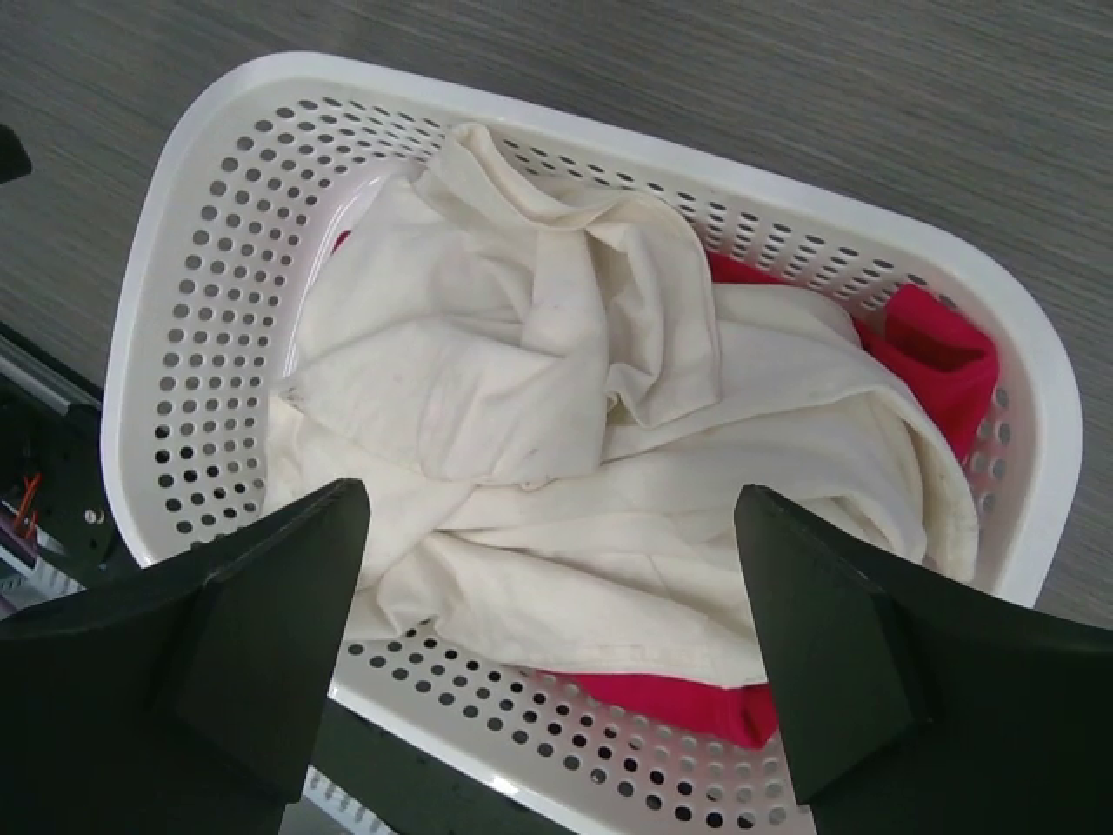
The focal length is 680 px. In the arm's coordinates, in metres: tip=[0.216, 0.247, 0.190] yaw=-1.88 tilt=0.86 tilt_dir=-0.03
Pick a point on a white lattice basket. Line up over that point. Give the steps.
White lattice basket: at (268, 160)
Spot straight below the gripper: (634, 454)
Error right in the image ≈ -0.172 m
Error up in the image ≈ 0.124 m
Image right, in the arm's axes = (cos(yaw), sin(yaw)) = (cos(-1.88), sin(-1.88)) = (-0.304, -0.953)
Image up, in the arm's axes = (-sin(yaw), cos(yaw)) = (0.953, -0.304)
Move = error right * image right + error up * image up = -0.172 * (-0.304, -0.953) + 0.124 * (0.953, -0.304) = (0.170, 0.126) m
Goal = tip + move = (0.216, 0.247) + (0.170, 0.126) = (0.386, 0.373) m
Distance to move = sqrt(0.170^2 + 0.126^2) = 0.212 m
Lined up before the move (within 0.02 m)? 0.212 >= 0.02, so no
